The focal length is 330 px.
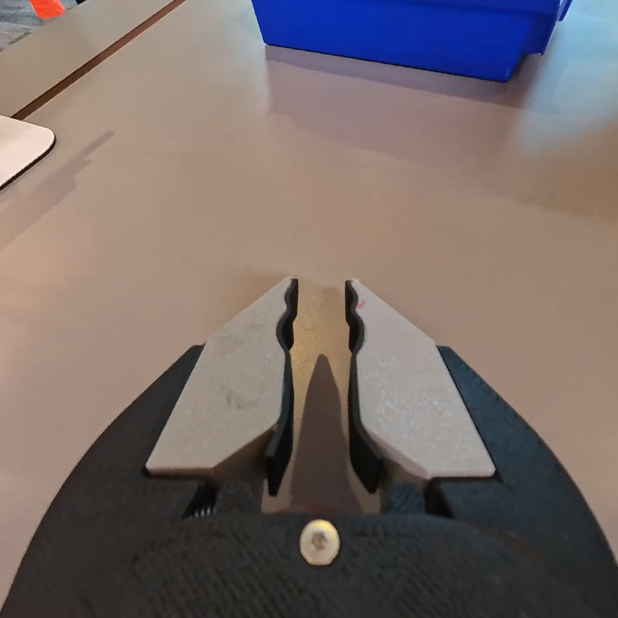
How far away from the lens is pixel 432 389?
7.9 cm

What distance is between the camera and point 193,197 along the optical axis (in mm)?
264

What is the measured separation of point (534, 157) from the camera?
0.236 metres

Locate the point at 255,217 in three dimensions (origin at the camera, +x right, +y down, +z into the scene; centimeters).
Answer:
(-3.8, -6.7, 24.4)

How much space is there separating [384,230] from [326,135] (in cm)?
11.9

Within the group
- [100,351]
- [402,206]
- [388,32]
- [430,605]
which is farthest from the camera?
[388,32]

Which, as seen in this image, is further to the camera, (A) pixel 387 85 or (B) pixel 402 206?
(A) pixel 387 85

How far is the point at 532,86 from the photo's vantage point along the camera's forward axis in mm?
280

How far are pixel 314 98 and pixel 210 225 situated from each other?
172mm

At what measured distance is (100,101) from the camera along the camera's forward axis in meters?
0.360

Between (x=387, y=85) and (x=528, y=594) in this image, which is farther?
(x=387, y=85)

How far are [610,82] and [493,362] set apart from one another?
0.288 metres

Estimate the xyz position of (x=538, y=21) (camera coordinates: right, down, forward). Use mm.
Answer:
(171, -214, 240)

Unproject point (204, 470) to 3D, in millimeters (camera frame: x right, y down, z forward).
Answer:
(-20, 31, 64)

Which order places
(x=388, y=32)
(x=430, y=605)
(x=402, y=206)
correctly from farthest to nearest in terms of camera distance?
(x=388, y=32) → (x=402, y=206) → (x=430, y=605)

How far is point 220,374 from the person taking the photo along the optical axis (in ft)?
0.281

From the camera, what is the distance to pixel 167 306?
213 millimetres

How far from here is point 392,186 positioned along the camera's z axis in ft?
0.790

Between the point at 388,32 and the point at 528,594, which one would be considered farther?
the point at 388,32

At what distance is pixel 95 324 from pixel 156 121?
0.729 ft

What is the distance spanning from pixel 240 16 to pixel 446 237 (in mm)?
431

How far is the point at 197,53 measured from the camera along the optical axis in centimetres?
39.1

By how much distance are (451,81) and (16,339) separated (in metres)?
0.396
